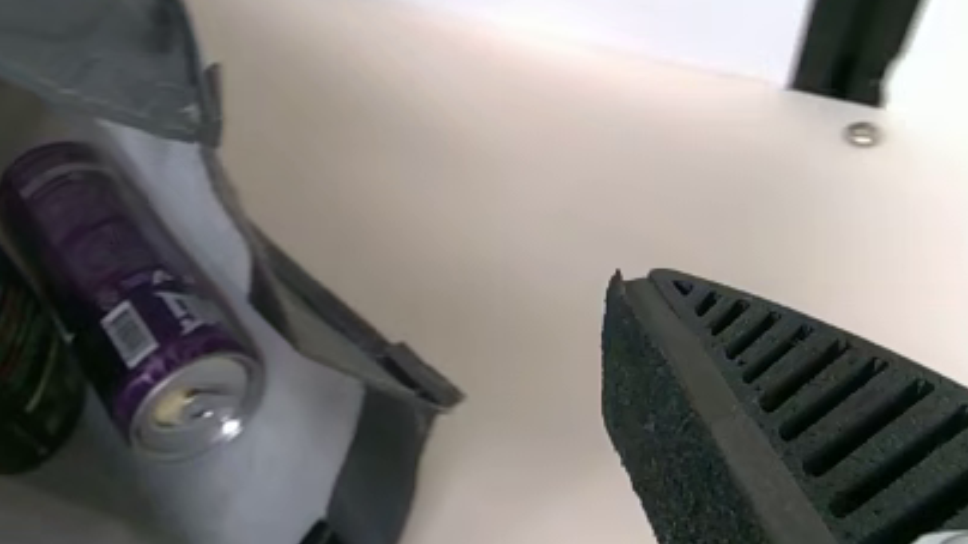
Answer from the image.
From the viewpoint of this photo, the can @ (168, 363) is 336 mm away.
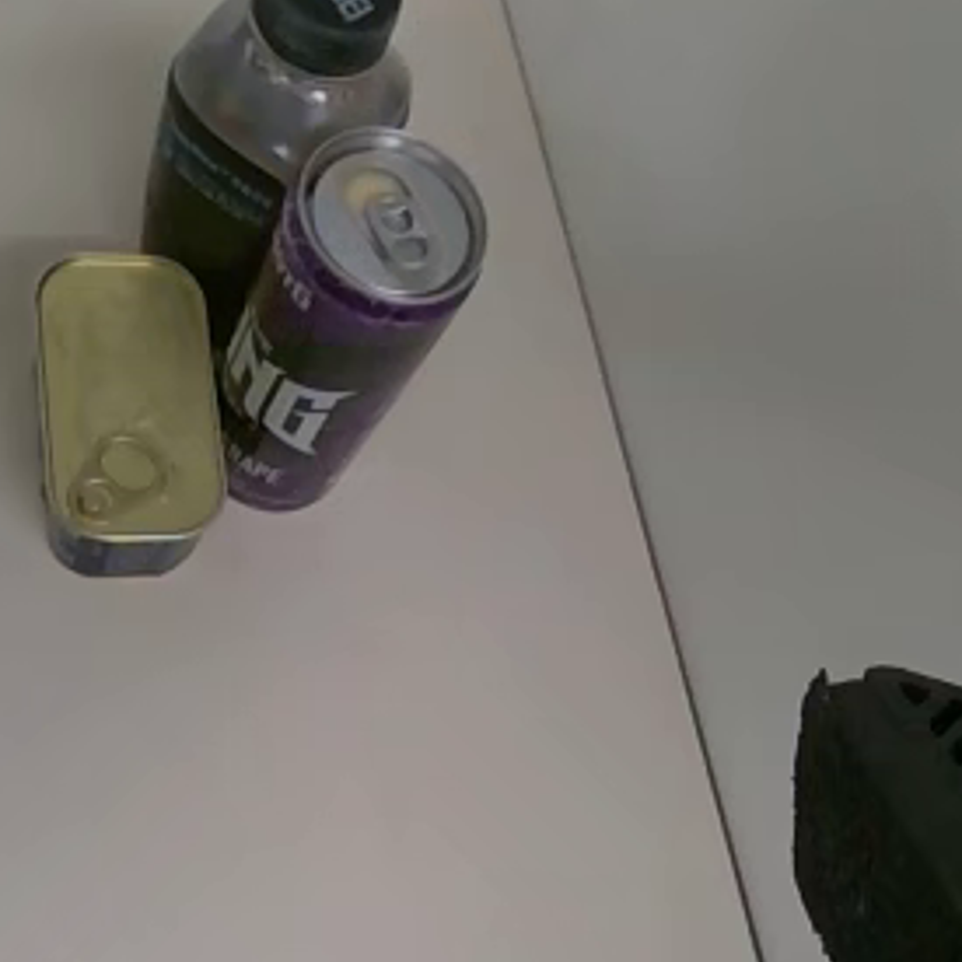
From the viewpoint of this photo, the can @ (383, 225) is 372 mm away.
